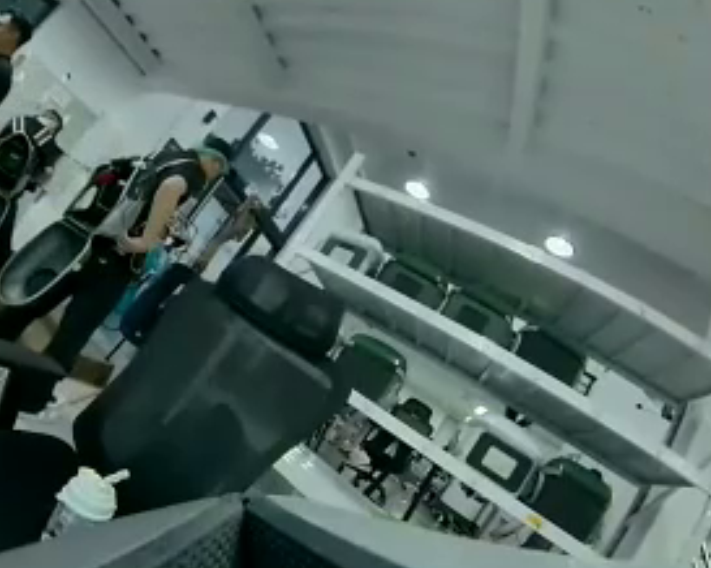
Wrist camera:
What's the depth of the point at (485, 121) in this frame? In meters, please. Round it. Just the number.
2.4

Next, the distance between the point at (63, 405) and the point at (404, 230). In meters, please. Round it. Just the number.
2.0

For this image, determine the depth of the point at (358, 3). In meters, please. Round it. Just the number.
2.1

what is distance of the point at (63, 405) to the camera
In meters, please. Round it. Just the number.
1.7

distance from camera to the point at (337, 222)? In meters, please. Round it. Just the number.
2.0

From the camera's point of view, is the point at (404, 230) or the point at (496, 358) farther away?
point at (404, 230)

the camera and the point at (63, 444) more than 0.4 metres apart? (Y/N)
Y

